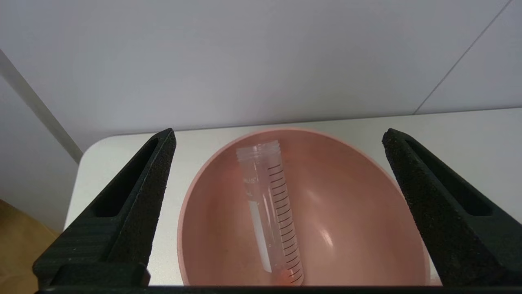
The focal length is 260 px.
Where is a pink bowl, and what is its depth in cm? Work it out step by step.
Position in the image: (356, 229)
Endpoints: (303, 130), (303, 268)
Size in the image = 268 − 130 = 138 px
Actual size ≈ 11.0 cm
Distance from the camera = focal length × actual size ÷ size in the image = 260 × 11.0 ÷ 138 = 20.7 cm
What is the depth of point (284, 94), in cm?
26.6
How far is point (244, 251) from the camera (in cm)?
20.7
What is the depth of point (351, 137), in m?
0.300
